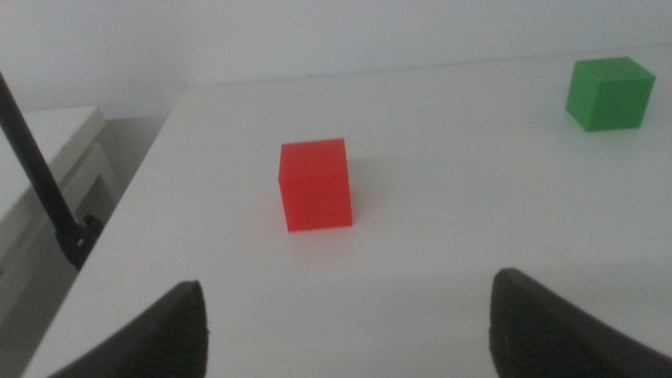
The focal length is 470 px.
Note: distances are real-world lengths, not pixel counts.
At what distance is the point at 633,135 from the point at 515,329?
1.395ft

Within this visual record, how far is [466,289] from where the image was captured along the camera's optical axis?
0.312 m

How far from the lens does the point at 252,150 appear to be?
0.486m

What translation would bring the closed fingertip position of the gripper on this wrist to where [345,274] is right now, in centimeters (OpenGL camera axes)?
(0.0, -3.0, -21.3)

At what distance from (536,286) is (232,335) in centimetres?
23.2

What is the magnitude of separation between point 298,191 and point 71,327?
0.574 feet

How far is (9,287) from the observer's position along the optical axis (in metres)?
0.423

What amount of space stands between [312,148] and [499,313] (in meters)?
0.279

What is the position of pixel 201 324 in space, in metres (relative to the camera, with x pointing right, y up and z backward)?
(-0.034, -0.032, -0.115)

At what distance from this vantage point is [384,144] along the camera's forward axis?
475 millimetres

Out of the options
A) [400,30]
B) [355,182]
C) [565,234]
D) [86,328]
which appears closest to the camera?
[86,328]

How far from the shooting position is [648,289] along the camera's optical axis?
0.297 meters

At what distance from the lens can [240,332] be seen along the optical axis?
29.9 centimetres

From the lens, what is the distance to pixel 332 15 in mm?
572

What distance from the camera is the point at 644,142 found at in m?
0.437

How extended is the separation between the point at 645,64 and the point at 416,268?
453mm

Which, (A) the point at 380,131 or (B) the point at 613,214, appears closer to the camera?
(B) the point at 613,214

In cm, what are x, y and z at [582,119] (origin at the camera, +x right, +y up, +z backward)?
(23.6, 7.1, -46.7)

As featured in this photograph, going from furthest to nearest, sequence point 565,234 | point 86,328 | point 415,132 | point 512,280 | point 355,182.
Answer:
point 415,132, point 355,182, point 565,234, point 86,328, point 512,280

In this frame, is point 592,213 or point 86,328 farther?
point 592,213

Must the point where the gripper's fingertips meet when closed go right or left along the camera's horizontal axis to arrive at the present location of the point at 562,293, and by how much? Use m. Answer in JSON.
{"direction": "right", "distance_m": 0.136}

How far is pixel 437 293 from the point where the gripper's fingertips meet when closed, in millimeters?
205

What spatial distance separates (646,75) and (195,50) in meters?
0.489

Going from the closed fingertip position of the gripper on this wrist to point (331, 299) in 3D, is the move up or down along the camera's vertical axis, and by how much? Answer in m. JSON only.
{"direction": "down", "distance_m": 0.043}

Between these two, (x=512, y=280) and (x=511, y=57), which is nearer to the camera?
(x=512, y=280)

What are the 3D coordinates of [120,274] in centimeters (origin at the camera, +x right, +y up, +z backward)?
(-16.2, -6.1, -35.1)

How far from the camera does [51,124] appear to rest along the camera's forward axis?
55.9 centimetres
